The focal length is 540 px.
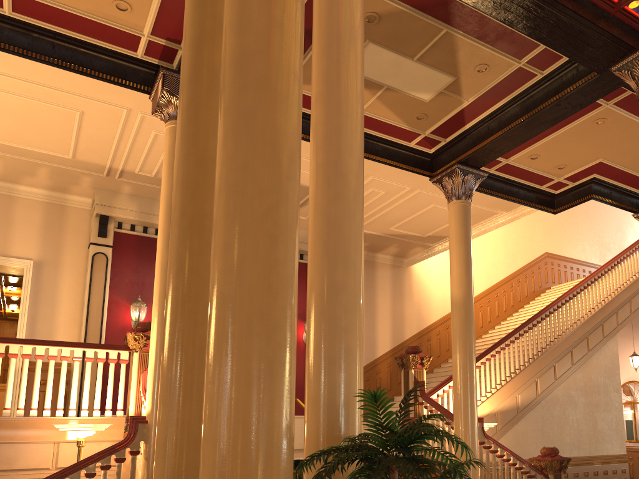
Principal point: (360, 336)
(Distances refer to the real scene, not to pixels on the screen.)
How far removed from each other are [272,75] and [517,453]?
30.2 ft

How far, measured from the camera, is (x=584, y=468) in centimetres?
1104

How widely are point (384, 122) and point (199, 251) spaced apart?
5650 millimetres

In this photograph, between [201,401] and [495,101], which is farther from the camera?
[495,101]

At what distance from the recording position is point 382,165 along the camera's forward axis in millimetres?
9169

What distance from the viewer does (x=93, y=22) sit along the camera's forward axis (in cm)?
575

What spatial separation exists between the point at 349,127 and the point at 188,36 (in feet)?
3.40

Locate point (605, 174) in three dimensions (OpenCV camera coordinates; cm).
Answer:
(415, -278, 934)

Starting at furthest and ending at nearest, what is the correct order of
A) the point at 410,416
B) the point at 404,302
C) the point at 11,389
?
the point at 404,302, the point at 410,416, the point at 11,389

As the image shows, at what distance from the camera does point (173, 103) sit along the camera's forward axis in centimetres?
610

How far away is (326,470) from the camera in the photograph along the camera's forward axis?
221 cm

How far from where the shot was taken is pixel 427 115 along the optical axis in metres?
7.52

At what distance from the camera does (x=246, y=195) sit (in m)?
2.08

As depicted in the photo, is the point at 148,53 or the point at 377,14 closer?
the point at 377,14

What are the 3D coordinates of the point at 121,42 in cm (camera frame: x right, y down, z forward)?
(-273, -328, 605)

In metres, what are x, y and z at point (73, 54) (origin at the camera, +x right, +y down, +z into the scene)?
(-3.26, -3.14, 6.05)

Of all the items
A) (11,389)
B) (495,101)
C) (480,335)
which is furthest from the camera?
(480,335)

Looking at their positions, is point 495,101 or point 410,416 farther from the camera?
point 410,416

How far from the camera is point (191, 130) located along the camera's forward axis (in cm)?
290

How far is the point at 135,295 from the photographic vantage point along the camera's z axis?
407 inches

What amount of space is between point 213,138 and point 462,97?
16.8 feet

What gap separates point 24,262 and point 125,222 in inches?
73.1

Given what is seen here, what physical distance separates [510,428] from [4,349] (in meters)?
8.05
